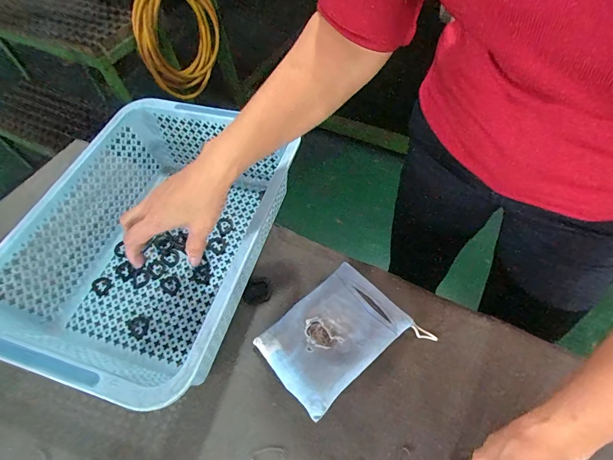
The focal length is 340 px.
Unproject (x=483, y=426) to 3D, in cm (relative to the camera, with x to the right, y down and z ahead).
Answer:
(19.5, 21.6, 37.6)

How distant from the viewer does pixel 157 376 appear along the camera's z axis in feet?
1.378

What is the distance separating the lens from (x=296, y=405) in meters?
0.400

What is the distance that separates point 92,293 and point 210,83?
132.9cm

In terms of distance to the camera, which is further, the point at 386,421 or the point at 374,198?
the point at 374,198

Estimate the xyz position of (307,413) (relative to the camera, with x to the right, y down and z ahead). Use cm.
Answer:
(0.2, 21.0, 39.4)

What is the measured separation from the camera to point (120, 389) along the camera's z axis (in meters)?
0.312

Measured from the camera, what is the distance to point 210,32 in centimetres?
147.9

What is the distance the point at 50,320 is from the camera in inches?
18.08

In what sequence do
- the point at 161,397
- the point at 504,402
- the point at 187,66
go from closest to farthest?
the point at 161,397 < the point at 504,402 < the point at 187,66

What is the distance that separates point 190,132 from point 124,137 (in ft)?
0.330

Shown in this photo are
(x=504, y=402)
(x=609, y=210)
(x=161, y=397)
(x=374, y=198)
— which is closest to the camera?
(x=161, y=397)

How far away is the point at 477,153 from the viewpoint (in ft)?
1.239

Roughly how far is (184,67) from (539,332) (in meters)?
1.561

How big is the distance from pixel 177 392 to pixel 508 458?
28.9 centimetres

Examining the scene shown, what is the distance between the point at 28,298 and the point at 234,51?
1576mm

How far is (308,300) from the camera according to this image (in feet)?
1.461

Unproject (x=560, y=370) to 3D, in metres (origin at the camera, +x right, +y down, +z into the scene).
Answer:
(0.292, 0.161, 0.393)

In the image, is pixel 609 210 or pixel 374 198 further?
pixel 374 198

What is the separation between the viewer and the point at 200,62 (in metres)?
1.503

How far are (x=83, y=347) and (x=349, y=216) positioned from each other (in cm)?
44.5

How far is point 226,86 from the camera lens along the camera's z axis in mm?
1671

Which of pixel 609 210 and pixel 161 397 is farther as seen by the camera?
pixel 609 210
